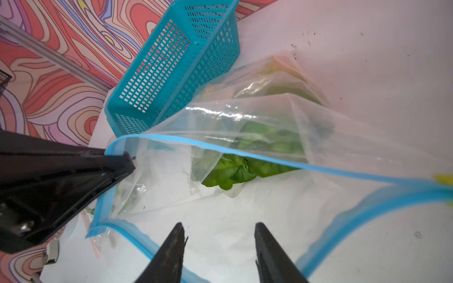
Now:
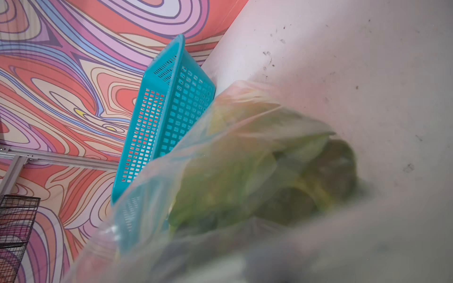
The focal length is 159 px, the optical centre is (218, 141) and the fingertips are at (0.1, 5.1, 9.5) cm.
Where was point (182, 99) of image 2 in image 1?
[216, 49]
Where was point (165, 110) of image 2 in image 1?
[203, 52]
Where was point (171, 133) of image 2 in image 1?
[198, 73]
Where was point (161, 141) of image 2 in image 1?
[189, 76]
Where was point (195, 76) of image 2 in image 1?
[231, 34]
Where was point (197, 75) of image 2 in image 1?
[232, 35]
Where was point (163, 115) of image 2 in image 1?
[200, 55]
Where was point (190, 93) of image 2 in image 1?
[222, 47]
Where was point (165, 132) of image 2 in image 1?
[195, 71]
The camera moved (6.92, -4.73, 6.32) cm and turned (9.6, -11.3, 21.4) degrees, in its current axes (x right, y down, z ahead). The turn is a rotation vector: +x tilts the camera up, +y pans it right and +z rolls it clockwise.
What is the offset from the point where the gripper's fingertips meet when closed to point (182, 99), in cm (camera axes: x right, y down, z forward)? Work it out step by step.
Match in image 1: (216, 49)
Lens distortion: small
With the camera's turn undone = (216, 49) rotated by (-9.6, 11.3, -21.4) degrees = (220, 82)
Shift in x = 220 - 182 = 38 px
Pixels from centre = 220 - 218 = 2 px
Depth = (focal length · move right - pixels from centre · move ahead) / shift = (159 · 6.92 - 2 · 6.32) / 38 = (1100.28 - 12.64) / 38 = 1087.64 / 38 = 28.6 cm
Right of the camera ≈ -6.5 cm
Down from the camera ≈ -7.1 cm
Offset = (right, down, depth) - fingertips = (-6.5, -7.1, 28.6) - (0.1, 5.1, 9.5) = (-6.6, -12.2, 19.1) cm
If I closed now, would that point be between the fingertips? no
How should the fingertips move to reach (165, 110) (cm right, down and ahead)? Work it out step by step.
Match in image 1: (203, 52)
Lens distortion: small
With the camera's turn undone = (203, 52) rotated by (-9.6, 11.3, -21.4) degrees = (210, 90)
Shift in x = 210 - 165 = 45 px
Pixels from centre = 210 - 218 = -8 px
Depth = (focal length · move right - pixels from centre · move ahead) / shift = (159 · 6.92 - (-8) · 6.32) / 45 = (1100.28 - (-50.56)) / 45 = 1150.84 / 45 = 25.6 cm
Right of the camera ≈ -8.6 cm
Down from the camera ≈ -4.6 cm
Offset = (right, down, depth) - fingertips = (-8.6, -4.6, 25.6) - (0.1, 5.1, 9.5) = (-8.7, -9.7, 16.1) cm
If I closed now, would that point be between the fingertips? no
